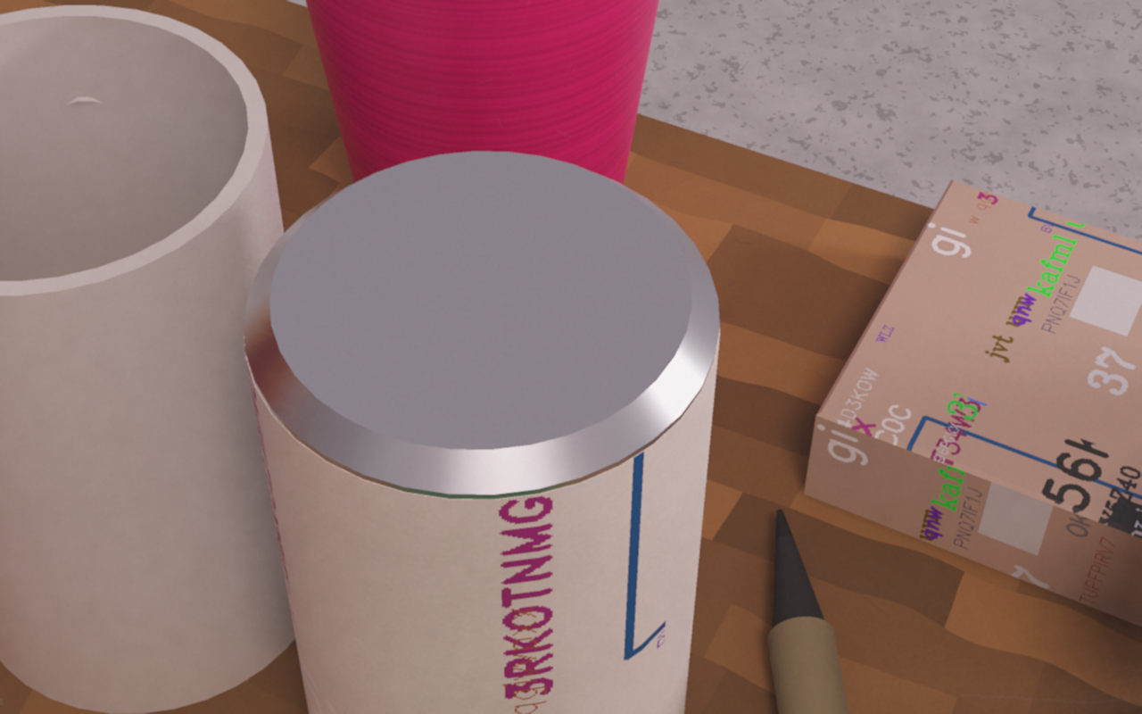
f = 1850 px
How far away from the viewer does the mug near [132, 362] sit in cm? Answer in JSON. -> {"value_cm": 28.4}
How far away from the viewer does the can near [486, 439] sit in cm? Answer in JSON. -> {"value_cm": 23.6}
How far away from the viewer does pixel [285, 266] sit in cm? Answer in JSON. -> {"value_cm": 25.7}
